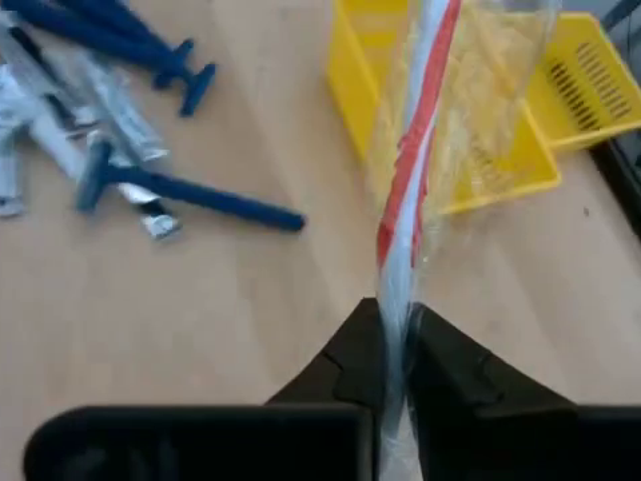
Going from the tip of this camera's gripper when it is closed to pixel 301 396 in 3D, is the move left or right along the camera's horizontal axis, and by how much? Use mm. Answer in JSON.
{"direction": "left", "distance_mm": 19}

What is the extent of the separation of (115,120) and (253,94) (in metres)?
0.088

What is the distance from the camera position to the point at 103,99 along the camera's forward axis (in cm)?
23.5

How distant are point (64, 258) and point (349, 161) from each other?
0.173 m

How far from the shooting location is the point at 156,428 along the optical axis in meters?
0.035

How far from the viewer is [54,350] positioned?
194 mm

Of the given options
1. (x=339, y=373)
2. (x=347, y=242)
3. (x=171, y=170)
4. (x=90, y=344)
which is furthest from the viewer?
(x=347, y=242)

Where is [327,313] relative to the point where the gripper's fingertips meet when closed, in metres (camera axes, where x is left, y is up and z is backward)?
(0.012, -0.022, -0.138)

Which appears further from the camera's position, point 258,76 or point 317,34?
point 317,34

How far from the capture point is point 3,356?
18.8 centimetres

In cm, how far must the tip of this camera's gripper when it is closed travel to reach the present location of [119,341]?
14.9

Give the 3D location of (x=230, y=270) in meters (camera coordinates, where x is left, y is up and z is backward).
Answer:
(0.048, -0.016, -0.235)

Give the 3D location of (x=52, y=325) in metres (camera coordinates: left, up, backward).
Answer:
(0.119, -0.038, -0.198)

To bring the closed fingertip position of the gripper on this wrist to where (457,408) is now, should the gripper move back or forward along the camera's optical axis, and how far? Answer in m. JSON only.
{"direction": "back", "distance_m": 0.047}

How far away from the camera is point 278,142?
27.7 cm

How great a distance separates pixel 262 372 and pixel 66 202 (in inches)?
5.07

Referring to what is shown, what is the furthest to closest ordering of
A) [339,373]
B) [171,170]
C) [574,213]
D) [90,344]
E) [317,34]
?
[574,213] → [317,34] → [171,170] → [90,344] → [339,373]

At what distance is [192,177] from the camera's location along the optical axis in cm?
24.7

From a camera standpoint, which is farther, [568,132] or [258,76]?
[568,132]

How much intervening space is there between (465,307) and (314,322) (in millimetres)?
107

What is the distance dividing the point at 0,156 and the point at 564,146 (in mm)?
353

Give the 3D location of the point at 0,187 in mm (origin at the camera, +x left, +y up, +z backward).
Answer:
(150, 25, -211)

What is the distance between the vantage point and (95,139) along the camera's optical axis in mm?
226

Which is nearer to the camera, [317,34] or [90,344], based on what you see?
[90,344]

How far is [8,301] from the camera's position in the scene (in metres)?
0.196

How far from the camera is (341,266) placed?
0.853ft

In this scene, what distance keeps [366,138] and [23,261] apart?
0.192 m
